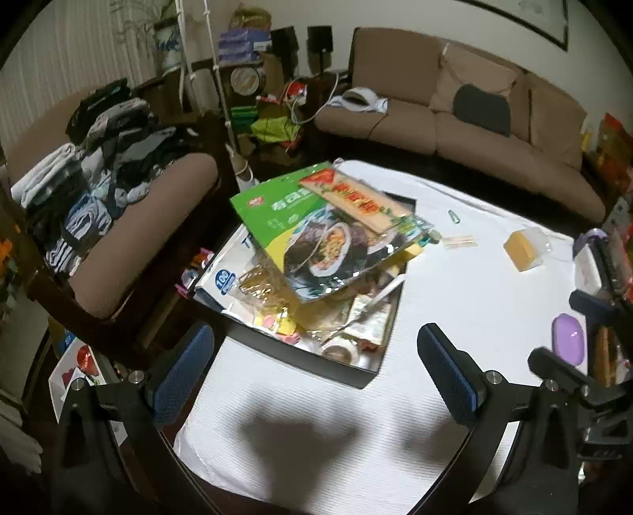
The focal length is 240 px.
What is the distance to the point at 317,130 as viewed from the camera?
3.817 ft

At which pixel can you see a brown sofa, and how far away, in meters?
(454, 118), 1.068 meters

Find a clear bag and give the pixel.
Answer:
(522, 247)

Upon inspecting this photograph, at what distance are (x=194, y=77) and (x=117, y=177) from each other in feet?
1.66

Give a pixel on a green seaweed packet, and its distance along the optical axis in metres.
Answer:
[300,226], 0.365 metres

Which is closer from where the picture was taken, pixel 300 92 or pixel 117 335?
pixel 117 335

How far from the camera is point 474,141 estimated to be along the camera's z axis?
913mm

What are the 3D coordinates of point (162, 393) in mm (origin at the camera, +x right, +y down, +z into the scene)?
(-51, 46, 61)

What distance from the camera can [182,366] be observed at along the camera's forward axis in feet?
0.25

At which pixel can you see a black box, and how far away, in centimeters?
(348,370), 27.5 centimeters

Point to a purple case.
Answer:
[568, 342]

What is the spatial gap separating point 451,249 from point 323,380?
1.291 ft

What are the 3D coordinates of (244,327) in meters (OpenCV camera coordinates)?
(-0.092, 0.094, 0.305)

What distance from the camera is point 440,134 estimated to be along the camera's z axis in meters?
0.96

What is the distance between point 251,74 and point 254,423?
72.04 inches

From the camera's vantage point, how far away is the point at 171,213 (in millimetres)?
688

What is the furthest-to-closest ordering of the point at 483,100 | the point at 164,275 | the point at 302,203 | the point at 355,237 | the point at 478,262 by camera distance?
the point at 483,100 > the point at 164,275 > the point at 478,262 > the point at 302,203 > the point at 355,237

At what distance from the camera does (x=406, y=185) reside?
642 mm

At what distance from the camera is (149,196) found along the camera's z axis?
2.135 ft

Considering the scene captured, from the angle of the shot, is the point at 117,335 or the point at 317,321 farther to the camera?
the point at 117,335

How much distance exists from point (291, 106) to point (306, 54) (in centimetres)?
76.7

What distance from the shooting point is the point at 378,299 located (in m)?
0.30

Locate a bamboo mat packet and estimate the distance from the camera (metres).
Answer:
(356,197), 0.376 metres
